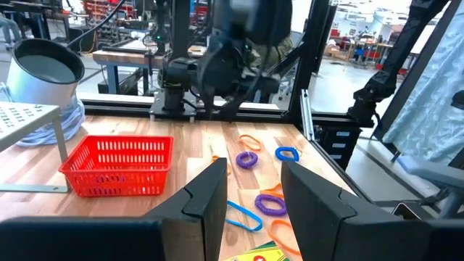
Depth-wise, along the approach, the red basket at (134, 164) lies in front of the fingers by 29.9 cm.
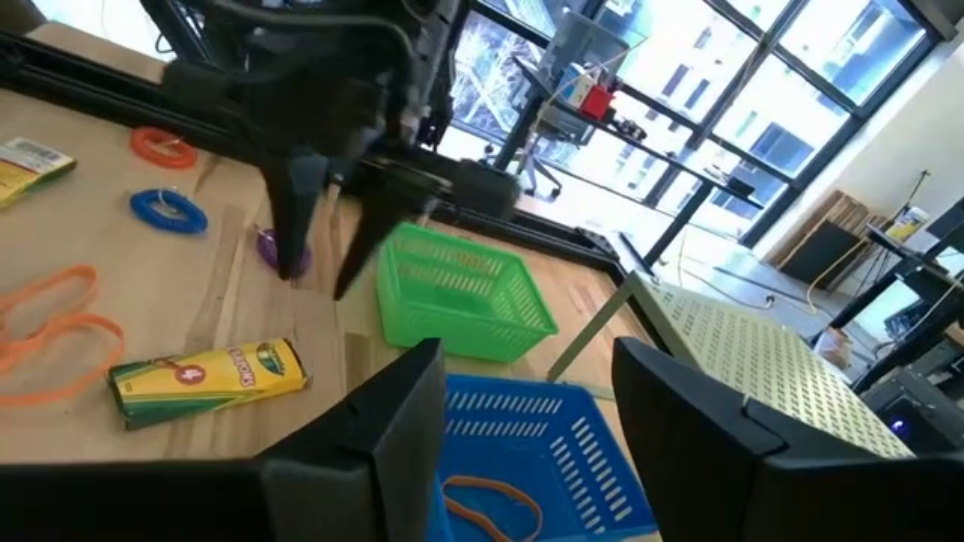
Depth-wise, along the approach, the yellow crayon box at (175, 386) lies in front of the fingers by 13.3 cm.
